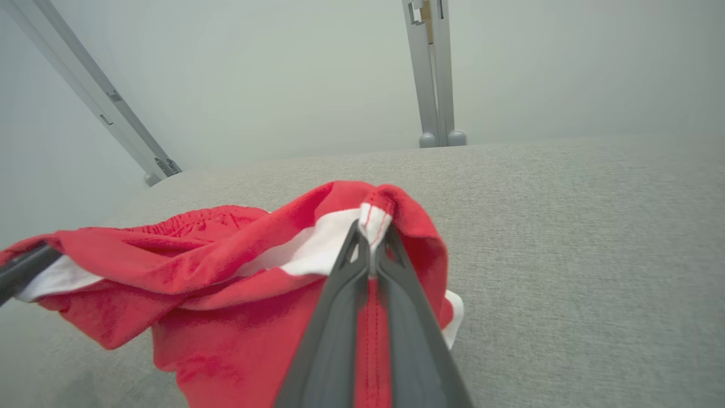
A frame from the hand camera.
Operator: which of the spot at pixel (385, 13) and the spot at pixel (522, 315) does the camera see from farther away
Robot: That would be the spot at pixel (385, 13).
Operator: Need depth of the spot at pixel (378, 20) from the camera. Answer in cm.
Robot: Depth: 53.2 centimeters.
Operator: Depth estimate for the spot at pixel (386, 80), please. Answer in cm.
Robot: Its depth is about 60.6 centimeters.
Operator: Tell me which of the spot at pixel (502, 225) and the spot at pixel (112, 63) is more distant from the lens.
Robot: The spot at pixel (112, 63) is further away.
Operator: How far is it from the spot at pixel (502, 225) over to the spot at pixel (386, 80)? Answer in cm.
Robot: That's roughly 46.9 centimeters.
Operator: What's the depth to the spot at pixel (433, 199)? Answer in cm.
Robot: Roughly 28.6 centimeters from the viewpoint.
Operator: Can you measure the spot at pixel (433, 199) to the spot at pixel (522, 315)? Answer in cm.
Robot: About 13.5 centimeters apart.
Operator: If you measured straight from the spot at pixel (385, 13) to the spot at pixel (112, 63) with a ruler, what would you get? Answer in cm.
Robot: 85.3 centimeters
